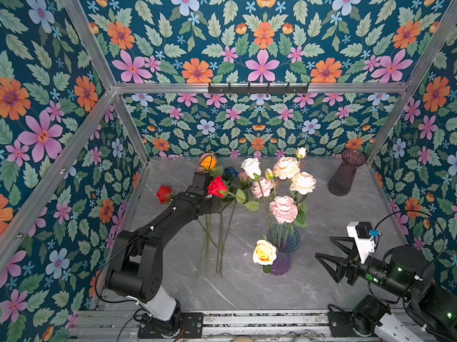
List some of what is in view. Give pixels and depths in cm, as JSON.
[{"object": "dark purple glass vase", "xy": [340, 183], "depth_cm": 107.8}, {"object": "aluminium mounting rail", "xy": [299, 323], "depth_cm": 76.7}]
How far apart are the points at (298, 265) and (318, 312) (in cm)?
16.1
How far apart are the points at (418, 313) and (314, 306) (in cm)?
38.8
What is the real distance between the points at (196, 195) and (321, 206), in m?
0.602
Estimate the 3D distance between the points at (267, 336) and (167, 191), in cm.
68.7
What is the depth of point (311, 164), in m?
1.221
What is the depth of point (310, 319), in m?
0.766
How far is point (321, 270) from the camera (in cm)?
86.7
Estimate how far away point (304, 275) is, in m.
0.858
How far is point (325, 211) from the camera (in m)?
1.028
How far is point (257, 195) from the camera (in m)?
0.689
